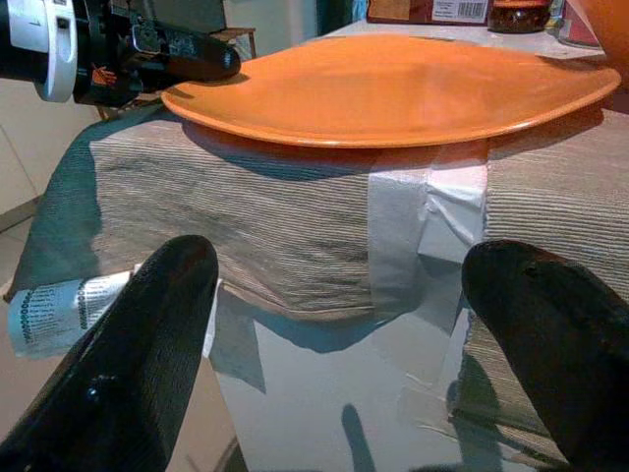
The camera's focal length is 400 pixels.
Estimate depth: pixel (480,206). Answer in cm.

approx. 15.0 cm

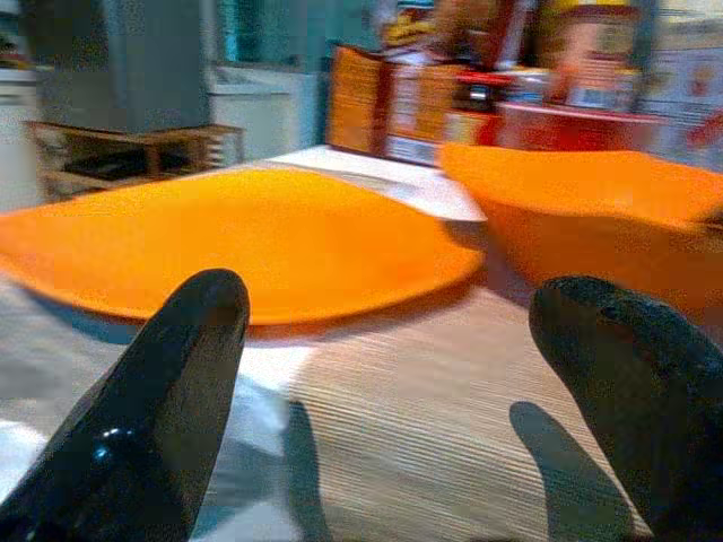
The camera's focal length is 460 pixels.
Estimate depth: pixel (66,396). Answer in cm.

approx. 20.0 cm

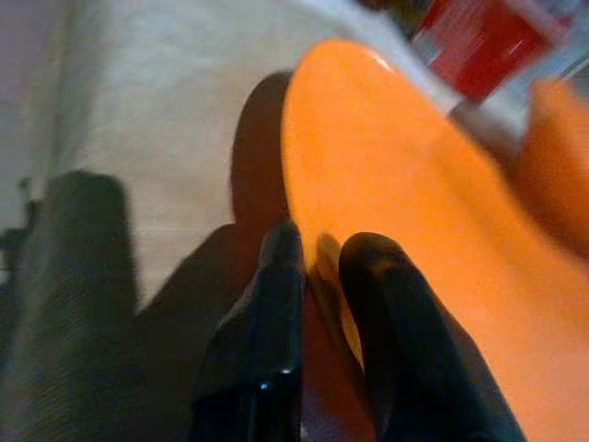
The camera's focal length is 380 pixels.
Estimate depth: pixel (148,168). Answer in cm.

approx. 12.4 cm

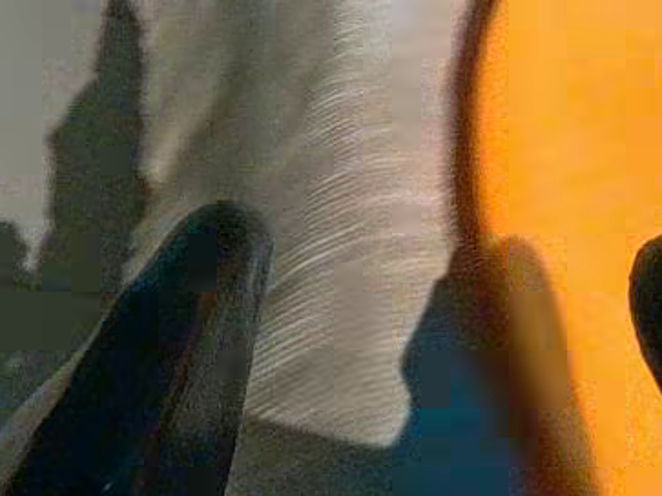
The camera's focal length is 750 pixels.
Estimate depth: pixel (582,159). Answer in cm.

approx. 15.5 cm

